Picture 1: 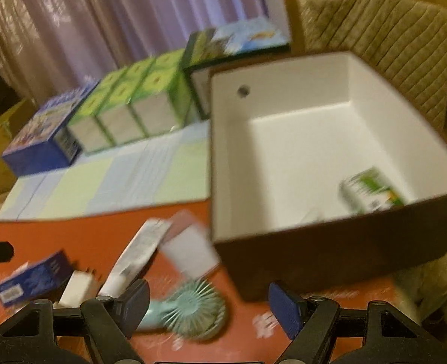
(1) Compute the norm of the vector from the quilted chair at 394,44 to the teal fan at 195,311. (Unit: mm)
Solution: 716 mm
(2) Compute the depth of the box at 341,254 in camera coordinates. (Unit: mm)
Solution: 217 mm
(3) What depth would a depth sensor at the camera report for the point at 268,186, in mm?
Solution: 386 mm
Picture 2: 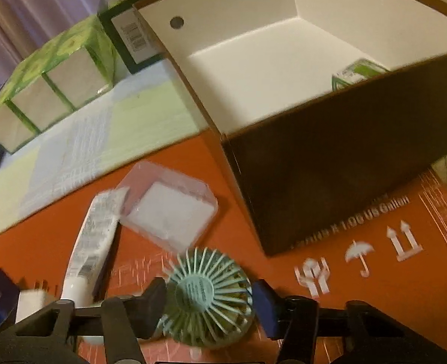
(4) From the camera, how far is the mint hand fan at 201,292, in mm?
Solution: 138 mm
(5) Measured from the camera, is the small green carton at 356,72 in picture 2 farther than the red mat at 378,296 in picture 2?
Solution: yes
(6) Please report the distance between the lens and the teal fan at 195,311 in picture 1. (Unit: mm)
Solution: 246 mm
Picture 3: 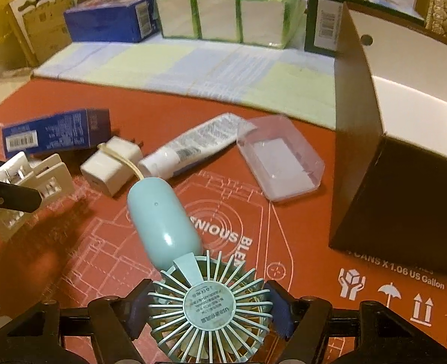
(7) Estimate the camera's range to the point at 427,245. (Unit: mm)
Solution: 170 mm
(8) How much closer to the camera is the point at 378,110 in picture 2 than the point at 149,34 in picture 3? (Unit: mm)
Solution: 408 mm
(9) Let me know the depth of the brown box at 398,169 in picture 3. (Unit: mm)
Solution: 136 mm
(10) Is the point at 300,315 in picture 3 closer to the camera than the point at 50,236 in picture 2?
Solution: yes
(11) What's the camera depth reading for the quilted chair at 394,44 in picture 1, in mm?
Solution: 542 mm
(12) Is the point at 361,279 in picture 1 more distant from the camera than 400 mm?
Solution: no
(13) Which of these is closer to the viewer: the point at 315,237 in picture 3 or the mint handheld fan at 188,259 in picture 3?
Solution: the mint handheld fan at 188,259 in picture 3
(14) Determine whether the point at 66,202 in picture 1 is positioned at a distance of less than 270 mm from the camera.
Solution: no
